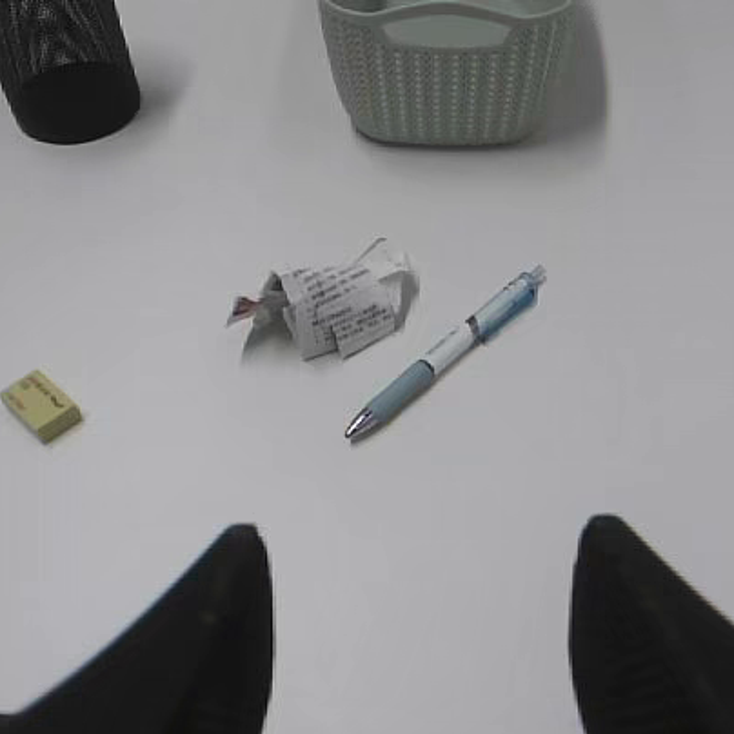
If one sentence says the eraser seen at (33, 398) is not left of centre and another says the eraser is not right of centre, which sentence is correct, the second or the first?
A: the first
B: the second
B

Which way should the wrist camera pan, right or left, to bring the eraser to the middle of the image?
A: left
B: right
A

